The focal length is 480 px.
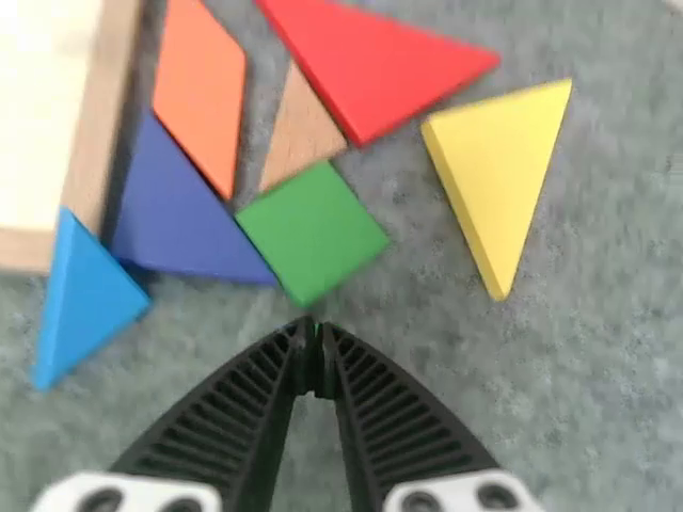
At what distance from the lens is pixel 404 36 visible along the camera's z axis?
172 millimetres

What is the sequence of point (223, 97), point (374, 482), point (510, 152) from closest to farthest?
point (374, 482) < point (223, 97) < point (510, 152)

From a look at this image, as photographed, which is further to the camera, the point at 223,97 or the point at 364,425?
the point at 223,97

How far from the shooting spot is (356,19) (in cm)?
16.8

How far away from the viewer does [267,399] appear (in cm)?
9.8

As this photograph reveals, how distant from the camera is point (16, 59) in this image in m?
0.139

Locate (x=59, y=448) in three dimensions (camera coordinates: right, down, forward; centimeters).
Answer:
(-7.2, 5.2, 12.6)

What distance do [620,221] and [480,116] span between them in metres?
0.072

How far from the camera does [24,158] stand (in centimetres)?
13.5

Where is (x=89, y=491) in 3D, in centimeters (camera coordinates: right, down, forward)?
(-3.6, 3.5, 7.0)

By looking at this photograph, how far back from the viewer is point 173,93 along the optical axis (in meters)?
0.146

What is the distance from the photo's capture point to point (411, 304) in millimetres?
160

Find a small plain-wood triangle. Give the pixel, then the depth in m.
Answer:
(299, 132), 0.154 m

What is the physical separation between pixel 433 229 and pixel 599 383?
8.2cm

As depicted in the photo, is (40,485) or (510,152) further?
(510,152)

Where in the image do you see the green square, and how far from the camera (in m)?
(312, 228), 0.148 m

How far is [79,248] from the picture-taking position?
12.1 centimetres

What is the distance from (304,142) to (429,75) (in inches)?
2.12

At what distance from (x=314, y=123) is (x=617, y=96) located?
0.136 m
